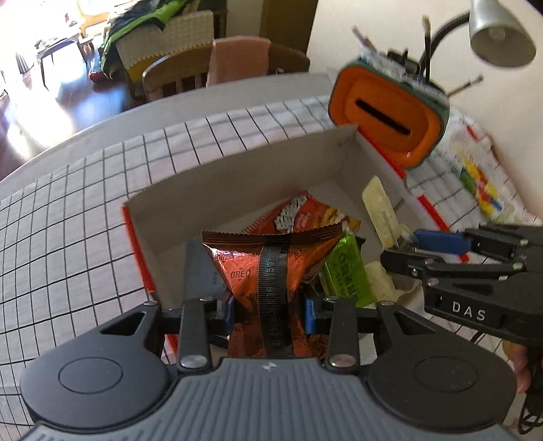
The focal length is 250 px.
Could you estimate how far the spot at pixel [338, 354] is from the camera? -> Its depth is about 63 millimetres.
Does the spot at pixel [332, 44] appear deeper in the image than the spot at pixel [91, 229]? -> Yes.
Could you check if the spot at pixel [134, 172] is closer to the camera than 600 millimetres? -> Yes.
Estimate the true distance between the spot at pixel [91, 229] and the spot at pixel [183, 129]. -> Approximately 222 millimetres.
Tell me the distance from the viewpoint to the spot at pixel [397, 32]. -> Maybe 571 millimetres.
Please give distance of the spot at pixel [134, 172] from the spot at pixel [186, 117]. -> Close to 147 millimetres.
